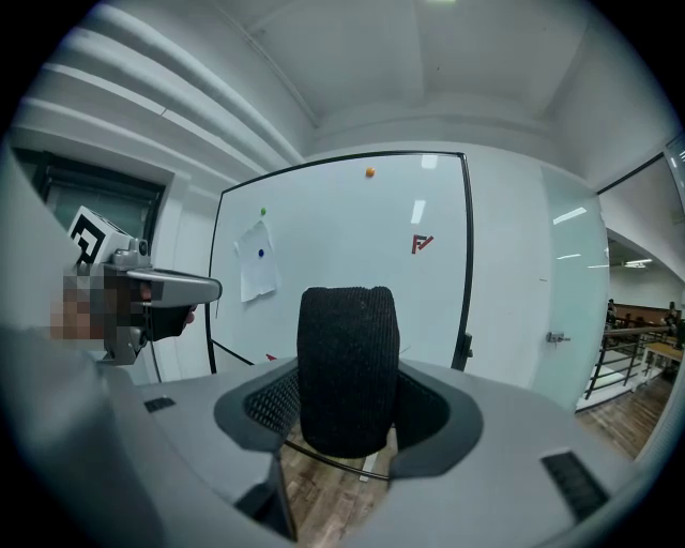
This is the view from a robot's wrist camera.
> What distance is the surface at (356, 261) from the camera at? Use mm.
498 millimeters
> What distance is the orange magnet at (369, 171) from the camera at? Use mm.
485 millimeters
> What distance is the surface at (384, 214) from the camera at? Use mm.
474 millimeters
> What distance is the surface at (443, 338) from the camera at? Use mm.
406 millimeters
> What distance is the surface at (486, 196) from the camera at? Use mm.
934 millimeters
